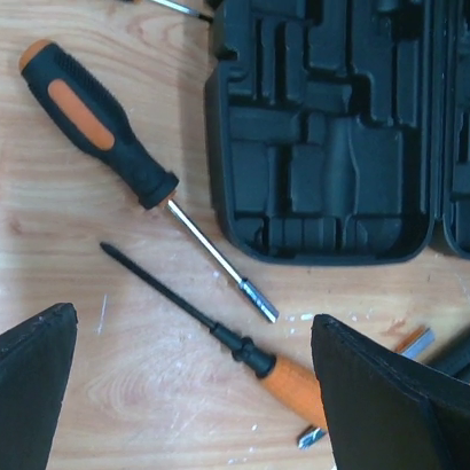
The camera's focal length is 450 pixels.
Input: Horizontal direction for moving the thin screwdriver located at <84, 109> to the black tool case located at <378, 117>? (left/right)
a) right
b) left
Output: a
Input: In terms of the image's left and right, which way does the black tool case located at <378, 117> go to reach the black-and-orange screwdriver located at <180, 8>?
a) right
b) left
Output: b
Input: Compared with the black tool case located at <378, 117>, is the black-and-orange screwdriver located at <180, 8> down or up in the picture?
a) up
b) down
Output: a
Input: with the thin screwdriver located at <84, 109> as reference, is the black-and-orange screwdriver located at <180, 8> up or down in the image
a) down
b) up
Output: b
